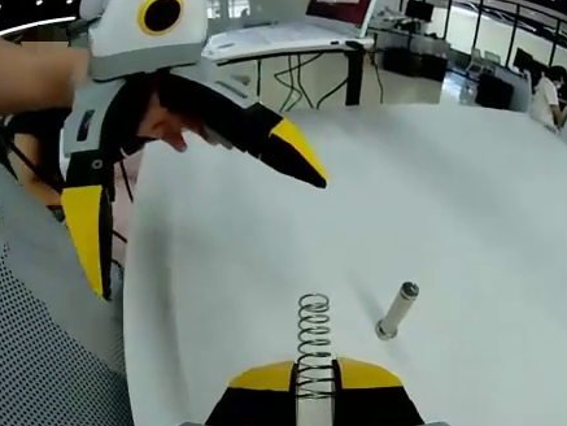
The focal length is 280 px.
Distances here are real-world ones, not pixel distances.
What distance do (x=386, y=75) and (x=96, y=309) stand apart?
4.88m

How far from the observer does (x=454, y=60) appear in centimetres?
391.9

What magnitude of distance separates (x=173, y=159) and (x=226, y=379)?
0.33 meters

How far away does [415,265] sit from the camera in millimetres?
226

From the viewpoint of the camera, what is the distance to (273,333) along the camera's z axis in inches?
7.33

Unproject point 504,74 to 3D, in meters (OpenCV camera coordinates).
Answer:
(3.317, -2.311, 2.847)

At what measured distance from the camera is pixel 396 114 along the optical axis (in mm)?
504

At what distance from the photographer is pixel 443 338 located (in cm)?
17.0

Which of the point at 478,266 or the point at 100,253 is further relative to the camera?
the point at 478,266

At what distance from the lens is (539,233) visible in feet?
0.81

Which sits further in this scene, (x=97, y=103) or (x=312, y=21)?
(x=312, y=21)

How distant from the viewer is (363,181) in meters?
0.32

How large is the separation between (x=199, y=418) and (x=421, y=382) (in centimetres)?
15.4

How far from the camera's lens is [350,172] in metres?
0.34

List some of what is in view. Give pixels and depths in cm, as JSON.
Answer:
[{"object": "desk", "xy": [489, 220], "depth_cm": 26.8}, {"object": "upright pin", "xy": [398, 309], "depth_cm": 15.4}, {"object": "spring", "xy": [314, 322], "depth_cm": 19.1}]

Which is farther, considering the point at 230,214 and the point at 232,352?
the point at 230,214

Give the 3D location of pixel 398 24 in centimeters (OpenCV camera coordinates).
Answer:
(199.5, -357.2, 387.9)

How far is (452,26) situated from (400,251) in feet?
19.57
